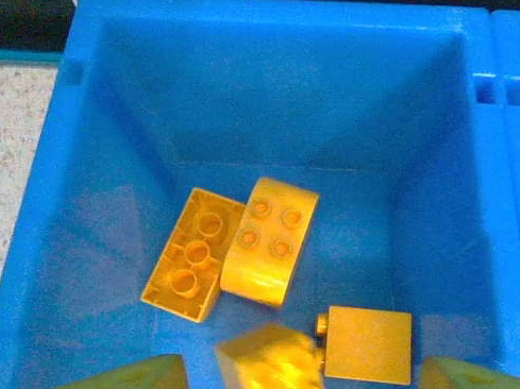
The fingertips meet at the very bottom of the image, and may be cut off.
Query: fingertips to the yellow block at <183, 286>, forward component along the approach axis only? Give it in inches. Answer in JSON.
Result: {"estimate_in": 4.0}
Query: Lateral offset, tool tip to the yellow block at <183, 286>? Give it in inches. Answer in JSON. Positive means right.
Result: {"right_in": -2.3}
Query: How far must the jaws travel forward to reach the level of the small yellow lego at <367, 341>? Give it in inches. Answer in JSON.
Result: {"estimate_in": 3.0}
Query: Which side of the fingers is the small yellow lego at <367, 341> on, and how far over? Give it in inches. Answer in JSON. Use signs: + is right.
Result: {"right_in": 1.2}
